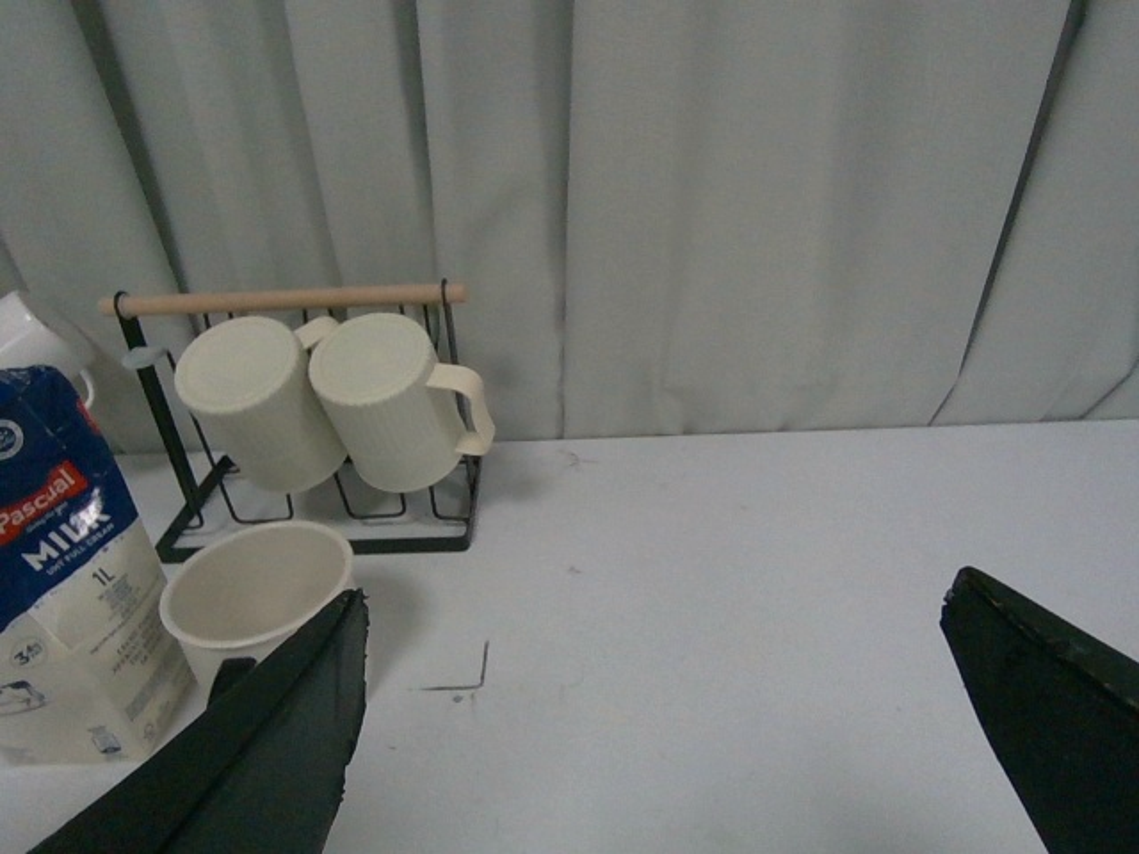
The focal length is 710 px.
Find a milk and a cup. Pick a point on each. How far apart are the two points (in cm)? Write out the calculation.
Milk: at (70, 572), depth ~ 31.6 cm
Cup: at (260, 579), depth ~ 40.8 cm
Offset in the image plane ~ 5.1 cm
Depth offset = 40.8 - 31.6 = 9.2 cm
Straight-line distance = sqrt(offset in the image plane**2 + depth offset**2) = sqrt(5.1**2 + 9.2**2) = 10.5 cm
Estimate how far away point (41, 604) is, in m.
0.30
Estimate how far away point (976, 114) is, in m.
0.47
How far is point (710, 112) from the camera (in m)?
0.46
